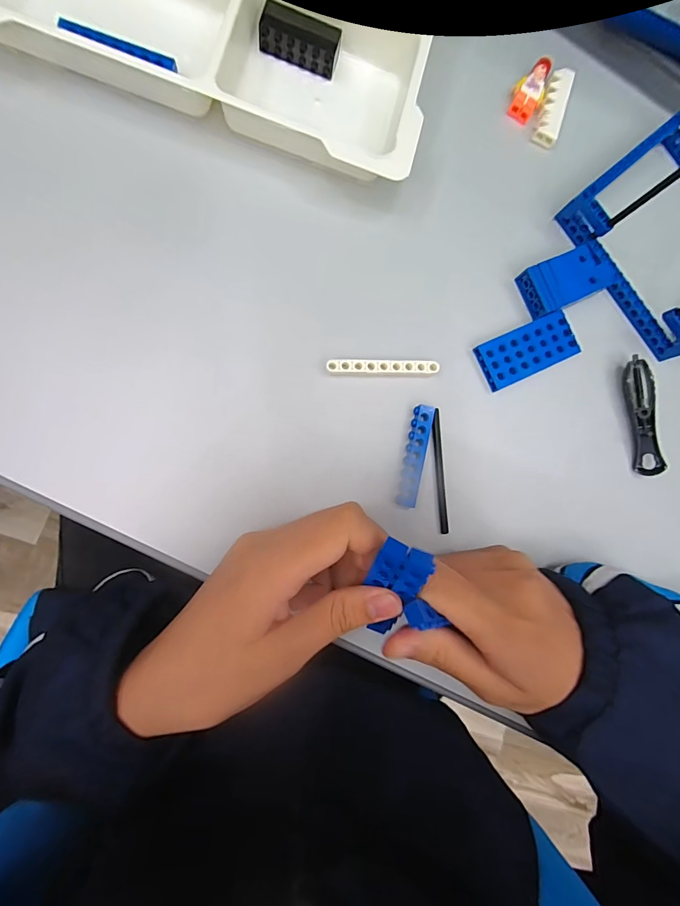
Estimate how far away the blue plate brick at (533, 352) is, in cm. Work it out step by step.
Edge pixels: (481, 371), (571, 330)
True size parallel to the image plane: about 6.6 cm
Apparent size = sqrt((571 - 481)^2 + (371 - 330)^2) = 99 px
Focal length: about 410 px
Depth = focal length * true size / apparent size = 410 * 6.6 / 99 = 27.3 cm
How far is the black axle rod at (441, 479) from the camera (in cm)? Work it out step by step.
Edge pixels: (434, 410), (445, 535)
True size parallel to the image plane: about 7.9 cm
Apparent size = sqrt((445 - 434)^2 + (535 - 410)^2) = 125 px
Depth = focal length * true size / apparent size = 410 * 7.9 / 125 = 25.9 cm
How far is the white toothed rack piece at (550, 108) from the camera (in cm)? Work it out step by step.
Edge pixels: (565, 68), (541, 146)
True size parallel to the image plane: about 5.8 cm
Apparent size = sqrt((565 - 541)^2 + (146 - 68)^2) = 82 px
Depth = focal length * true size / apparent size = 410 * 5.8 / 82 = 29.0 cm
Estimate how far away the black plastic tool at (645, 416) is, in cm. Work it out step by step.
Edge pixels: (633, 355), (651, 477)
True size parallel to the image plane: about 8.4 cm
Apparent size = sqrt((651 - 633)^2 + (477 - 355)^2) = 123 px
Depth = focal length * true size / apparent size = 410 * 8.4 / 123 = 28.0 cm
